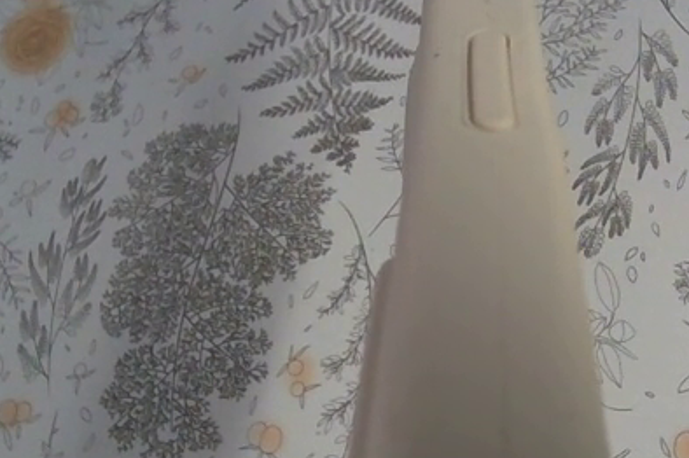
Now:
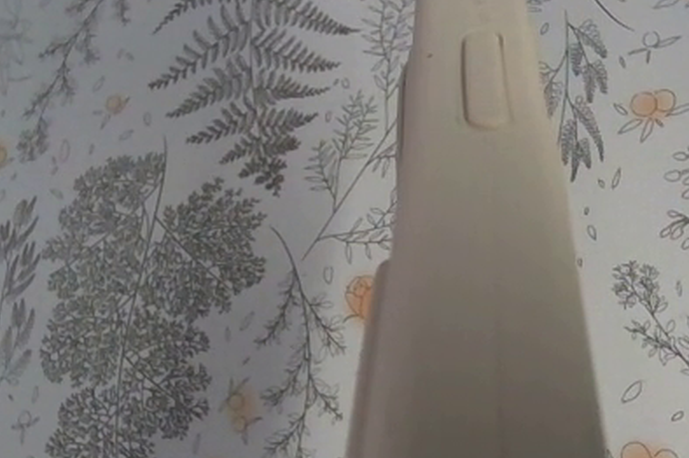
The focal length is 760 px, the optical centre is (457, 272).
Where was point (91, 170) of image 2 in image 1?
[163, 135]
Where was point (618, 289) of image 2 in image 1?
[678, 285]
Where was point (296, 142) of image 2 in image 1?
[369, 123]
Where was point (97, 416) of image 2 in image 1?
[154, 372]
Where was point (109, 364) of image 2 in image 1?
[169, 323]
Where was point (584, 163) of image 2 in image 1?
[652, 163]
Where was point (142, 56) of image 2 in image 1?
[221, 31]
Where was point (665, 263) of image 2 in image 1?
out of view
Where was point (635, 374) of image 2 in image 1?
out of view
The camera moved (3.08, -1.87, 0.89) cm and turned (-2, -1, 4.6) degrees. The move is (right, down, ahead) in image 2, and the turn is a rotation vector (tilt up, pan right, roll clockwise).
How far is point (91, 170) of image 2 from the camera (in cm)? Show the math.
In image 1: (163, 135)
Lens distortion: small
Without the rotation = (163, 135) rotated by (2, 1, -4.6) degrees = (165, 132)
Shift in x = 165 - 91 = 74 px
Pixels from centre = 165 - 457 = -292 px
Depth = (focal length · move right - pixels from centre · move ahead) / shift = (760 · 3.08 - (-292) · 0.89) / 74 = (2340.8 - (-259.88)) / 74 = 2600.68 / 74 = 35.1 cm
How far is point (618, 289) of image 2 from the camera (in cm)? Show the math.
In image 1: (678, 285)
Lens distortion: small
Without the rotation = (678, 285) rotated by (2, 1, -4.6) degrees = (692, 240)
Shift in x = 692 - 618 = 74 px
Pixels from centre = 692 - 457 = 235 px
Depth = (focal length · move right - pixels from centre · move ahead) / shift = (760 · 3.08 - 235 · 0.89) / 74 = (2340.8 - 209.15) / 74 = 2131.65 / 74 = 28.8 cm
